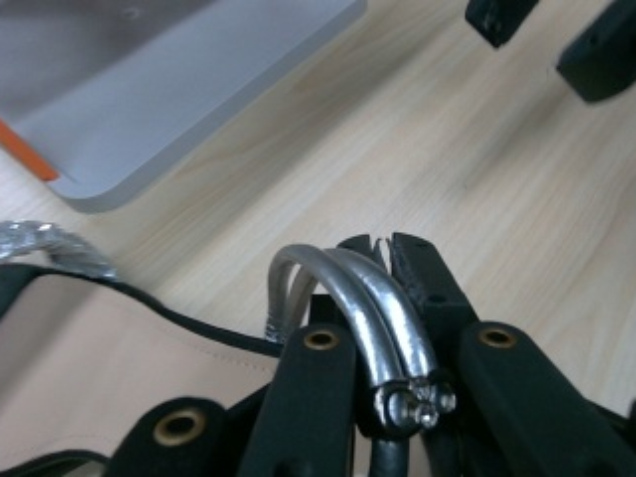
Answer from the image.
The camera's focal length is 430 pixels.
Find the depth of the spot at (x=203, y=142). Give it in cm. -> I'd estimate 24.4 centimetres.
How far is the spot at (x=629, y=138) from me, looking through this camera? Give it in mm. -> Depth: 219 millimetres.
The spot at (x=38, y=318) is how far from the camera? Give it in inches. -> 7.6 inches.
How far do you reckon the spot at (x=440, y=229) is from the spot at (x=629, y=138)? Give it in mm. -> Around 121 millimetres.
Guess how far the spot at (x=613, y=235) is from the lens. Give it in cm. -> Approximately 18.9 centimetres.
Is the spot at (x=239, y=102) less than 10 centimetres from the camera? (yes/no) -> no
